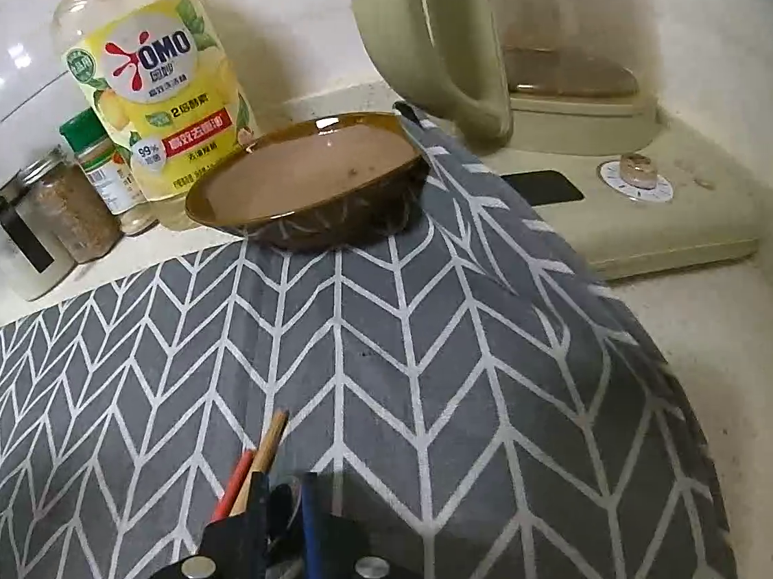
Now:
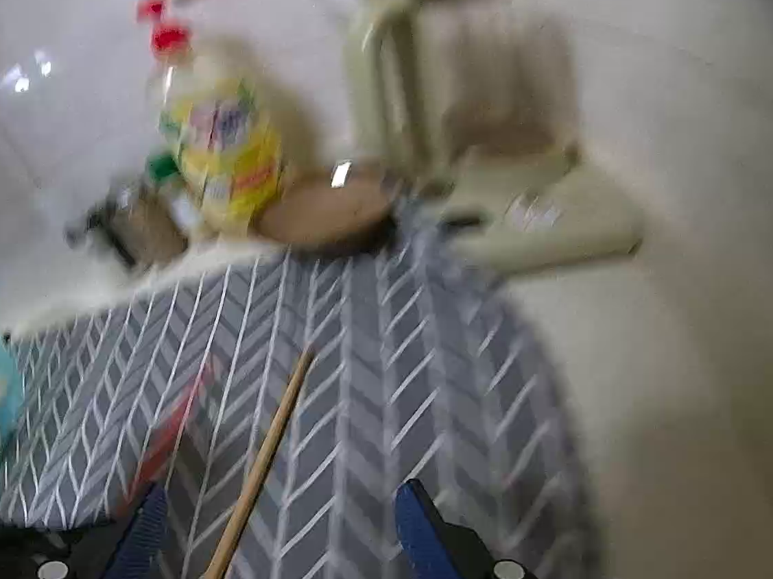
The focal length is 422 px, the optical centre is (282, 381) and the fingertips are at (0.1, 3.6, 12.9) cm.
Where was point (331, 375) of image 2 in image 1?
[320, 445]
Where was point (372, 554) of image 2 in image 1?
out of view
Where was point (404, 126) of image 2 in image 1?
[439, 43]
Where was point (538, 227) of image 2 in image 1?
[649, 208]
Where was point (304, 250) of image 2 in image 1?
[268, 232]
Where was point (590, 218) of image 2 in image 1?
[707, 202]
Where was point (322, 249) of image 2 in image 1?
[296, 234]
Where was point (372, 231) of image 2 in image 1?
[382, 202]
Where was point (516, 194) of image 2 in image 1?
[605, 157]
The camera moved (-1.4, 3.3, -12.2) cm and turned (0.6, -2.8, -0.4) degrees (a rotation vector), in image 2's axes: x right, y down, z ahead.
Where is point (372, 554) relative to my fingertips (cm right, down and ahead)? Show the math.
In image 1: out of view, so can't triangulate
Estimated depth ≈ 18.2 cm
Right of the camera ≈ 4.2 cm
Down from the camera ≈ 8.1 cm
From the fingertips = (right, down, depth) - fingertips = (4.2, 8.1, 18.2) - (0.1, 3.6, 12.9) = (4.1, 4.5, 5.3) cm
Between the fingers? no
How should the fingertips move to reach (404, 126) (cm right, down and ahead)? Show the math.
In image 1: (439, 43)
Lens distortion: too large to triangulate
Estimated depth ≈ 23.1 cm
Right of the camera ≈ 8.0 cm
Down from the camera ≈ -16.7 cm
From the fingertips = (right, down, depth) - fingertips = (8.0, -16.7, 23.1) - (0.1, 3.6, 12.9) = (7.9, -20.3, 10.2) cm
Between the fingers? no
